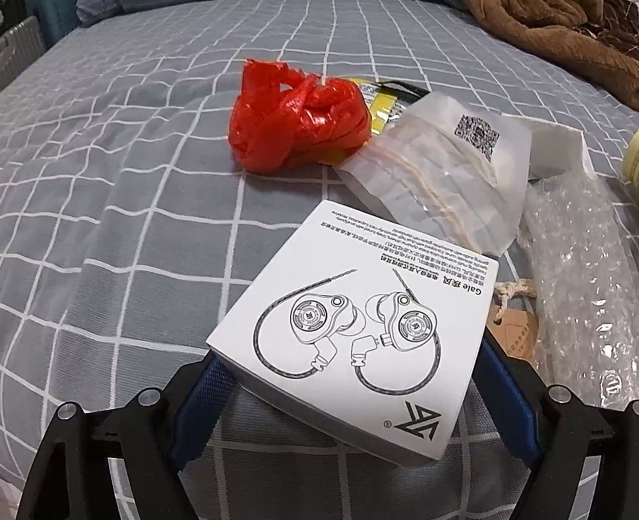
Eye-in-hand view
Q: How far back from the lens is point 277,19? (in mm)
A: 408 millimeters
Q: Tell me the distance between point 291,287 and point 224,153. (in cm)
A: 13.6 centimeters
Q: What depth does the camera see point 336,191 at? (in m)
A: 0.185 meters
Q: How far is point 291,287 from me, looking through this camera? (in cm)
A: 9.8 centimeters
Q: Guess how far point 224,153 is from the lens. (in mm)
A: 196 millimeters
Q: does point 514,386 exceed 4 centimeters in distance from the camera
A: Yes
